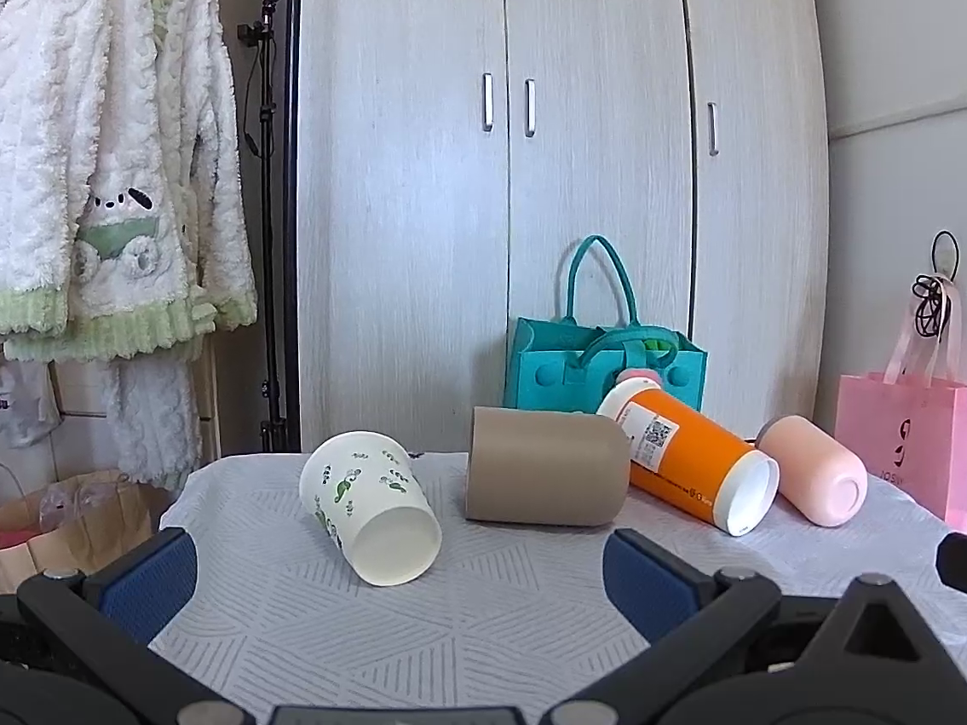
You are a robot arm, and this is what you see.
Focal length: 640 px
camera range to the brown cup: 38.5 cm
estimated width of the brown cup: 7.2 cm
the wardrobe at (538, 53) to the brown cup at (538, 468) dist: 84.0 cm
